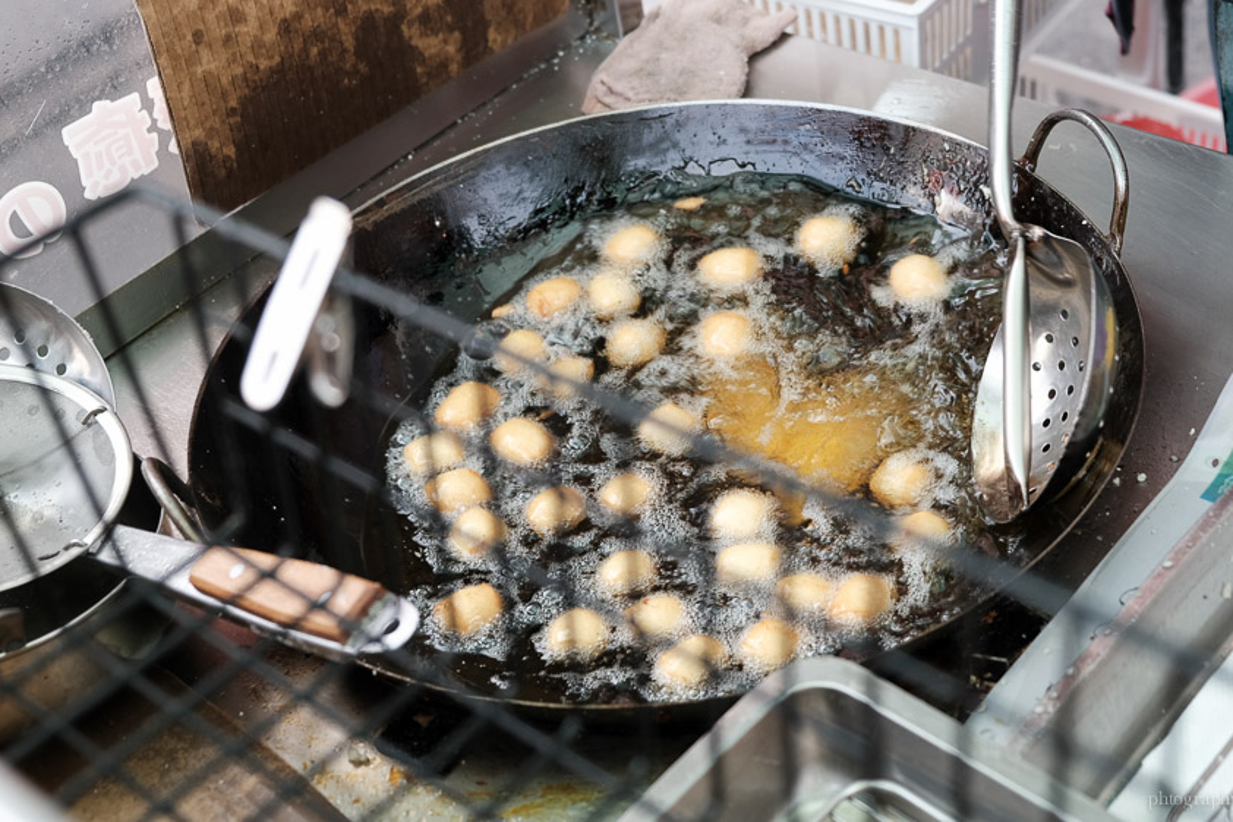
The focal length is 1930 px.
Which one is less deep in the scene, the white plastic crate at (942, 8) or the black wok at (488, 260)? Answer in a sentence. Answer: Checking the white plastic crate at (942, 8) against the black wok at (488, 260), the one with less depth is the black wok.
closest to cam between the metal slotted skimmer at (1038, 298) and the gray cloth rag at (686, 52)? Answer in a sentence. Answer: Of the gray cloth rag at (686, 52) and the metal slotted skimmer at (1038, 298), the one nearer the lens is the metal slotted skimmer.
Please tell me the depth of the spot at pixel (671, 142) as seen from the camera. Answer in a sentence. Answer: Along the camera's viewing axis, the spot at pixel (671, 142) is 1.35 m out.
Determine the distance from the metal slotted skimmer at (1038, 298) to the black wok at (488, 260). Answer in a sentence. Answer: The metal slotted skimmer at (1038, 298) and the black wok at (488, 260) sit about 0.40 m from each other.
